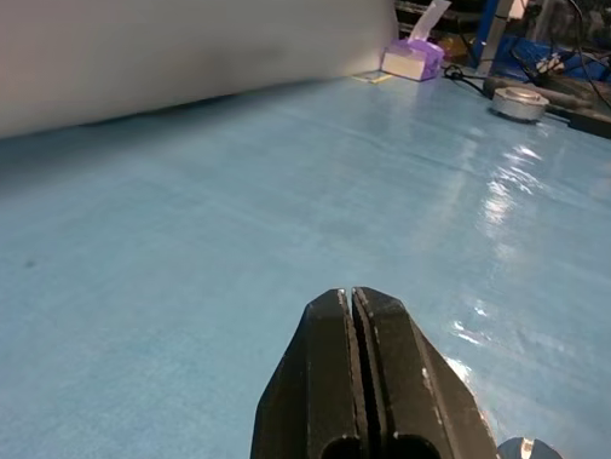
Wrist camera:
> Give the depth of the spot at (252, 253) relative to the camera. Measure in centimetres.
35.9 centimetres
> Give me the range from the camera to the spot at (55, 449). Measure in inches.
8.1 inches
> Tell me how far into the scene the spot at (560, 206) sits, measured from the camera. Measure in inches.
20.8 inches
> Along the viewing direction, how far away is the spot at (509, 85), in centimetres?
85.4 centimetres
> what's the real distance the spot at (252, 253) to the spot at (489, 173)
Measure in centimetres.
34.6 centimetres
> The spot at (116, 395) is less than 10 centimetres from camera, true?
no
